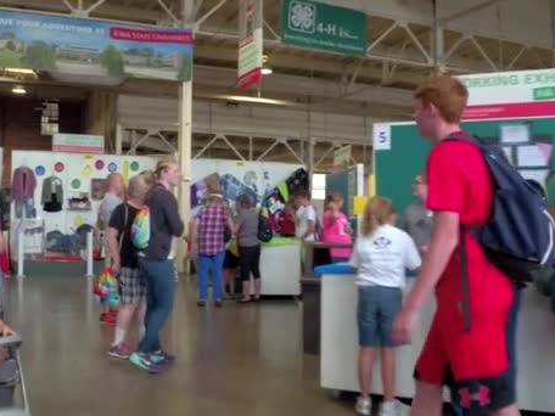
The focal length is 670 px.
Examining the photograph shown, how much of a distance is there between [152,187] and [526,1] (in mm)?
12508

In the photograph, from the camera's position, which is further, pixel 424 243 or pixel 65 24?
pixel 65 24

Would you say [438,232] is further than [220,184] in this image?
No

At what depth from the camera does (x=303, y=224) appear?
891 cm

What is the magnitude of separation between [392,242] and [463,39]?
11.5 meters

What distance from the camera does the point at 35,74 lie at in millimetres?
14521

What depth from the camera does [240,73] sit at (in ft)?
31.6

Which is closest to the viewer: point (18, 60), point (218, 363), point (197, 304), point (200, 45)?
point (218, 363)

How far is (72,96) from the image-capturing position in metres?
21.2

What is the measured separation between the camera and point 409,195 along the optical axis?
4831 millimetres

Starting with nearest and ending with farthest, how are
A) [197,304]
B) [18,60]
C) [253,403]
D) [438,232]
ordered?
[438,232] < [253,403] < [197,304] < [18,60]

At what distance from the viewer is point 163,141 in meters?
18.2

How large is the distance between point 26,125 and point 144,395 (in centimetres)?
1910

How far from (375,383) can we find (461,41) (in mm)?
11677

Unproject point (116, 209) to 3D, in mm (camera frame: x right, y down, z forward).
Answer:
(-1199, 14, 4936)

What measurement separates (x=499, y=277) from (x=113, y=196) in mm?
5190

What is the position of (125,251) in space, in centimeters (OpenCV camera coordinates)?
(-109, 31, 477)

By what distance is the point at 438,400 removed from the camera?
7.23ft

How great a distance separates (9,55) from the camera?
1003 cm

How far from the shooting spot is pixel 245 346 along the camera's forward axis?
5588 mm

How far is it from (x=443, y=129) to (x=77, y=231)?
35.7ft

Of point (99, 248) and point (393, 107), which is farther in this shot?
point (393, 107)

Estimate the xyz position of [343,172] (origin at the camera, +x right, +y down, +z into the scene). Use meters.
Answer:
(0.91, -0.49, 9.23)
